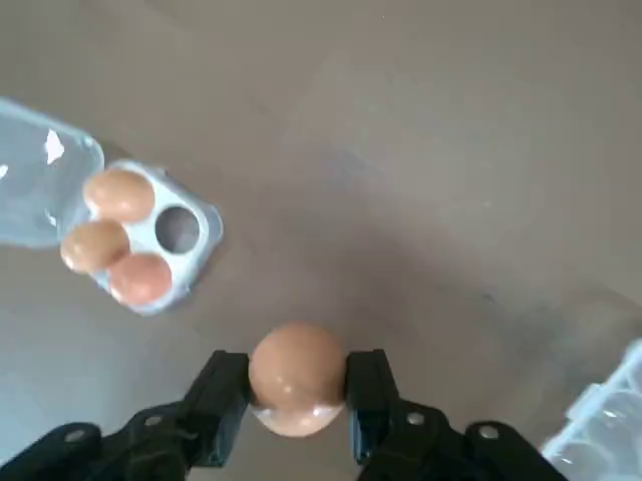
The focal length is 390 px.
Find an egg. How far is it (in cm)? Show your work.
Location: (296, 377)
Edges: (296, 323), (296, 437)
Size in the image = 437 - 323 = 114 px
True size ≈ 3.7 cm
Distance = focal length · true size / size in the image = 390 · 3.7 / 114 = 12.7 cm
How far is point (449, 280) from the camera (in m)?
0.30
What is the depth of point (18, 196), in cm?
30.6
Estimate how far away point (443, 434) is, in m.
0.09
